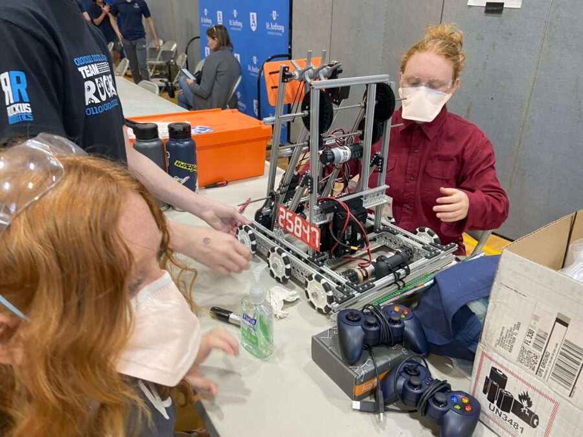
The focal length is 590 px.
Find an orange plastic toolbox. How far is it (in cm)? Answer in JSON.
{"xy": [223, 142], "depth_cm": 165.5}
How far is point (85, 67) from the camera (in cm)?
101.3
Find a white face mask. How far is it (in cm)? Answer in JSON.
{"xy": [161, 335], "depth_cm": 79.2}
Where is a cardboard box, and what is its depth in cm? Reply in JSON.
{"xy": [358, 371], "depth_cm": 89.9}
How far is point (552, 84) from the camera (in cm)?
233.9
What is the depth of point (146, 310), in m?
0.785
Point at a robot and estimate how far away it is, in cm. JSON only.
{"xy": [344, 215], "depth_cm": 117.5}
